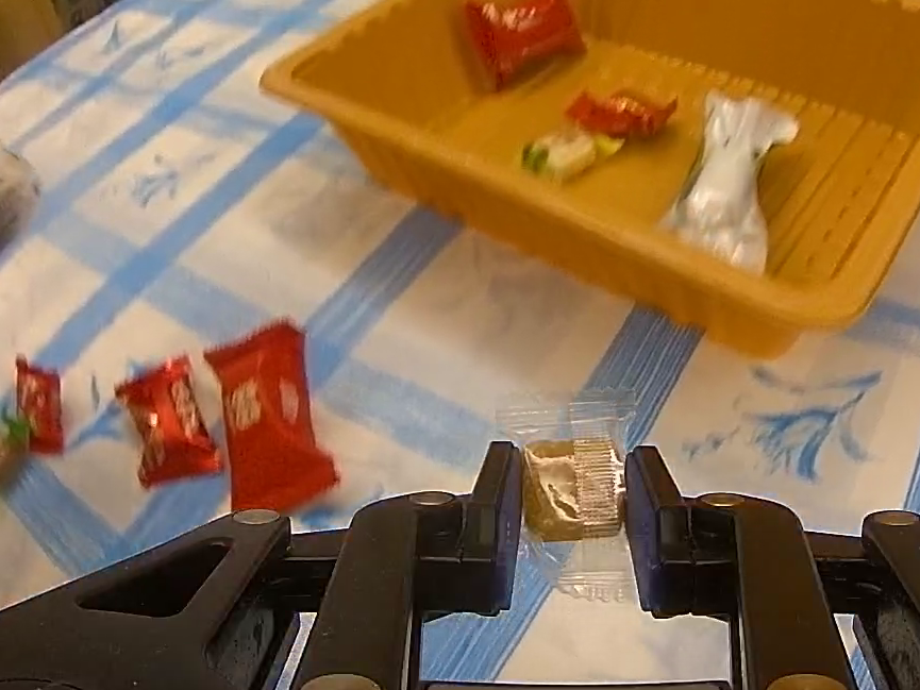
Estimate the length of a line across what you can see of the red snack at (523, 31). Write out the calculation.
Actual size ~ 5.5 cm
Edge pixels: (477, 48), (572, 14)
Size in pixels = sqrt((572 - 477)**2 + (48 - 14)**2) = 101 px
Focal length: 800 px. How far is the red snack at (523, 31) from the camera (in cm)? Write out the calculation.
Depth = focal length * actual size / size in pixels = 800 * 5.5 / 101 = 43.6 cm
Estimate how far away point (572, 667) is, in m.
0.21
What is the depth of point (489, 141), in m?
0.39
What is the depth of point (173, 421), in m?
0.27
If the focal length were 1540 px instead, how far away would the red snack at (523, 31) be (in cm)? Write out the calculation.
Depth = focal length * actual size / size in pixels = 1540 * 5.5 / 101 = 83.9 cm
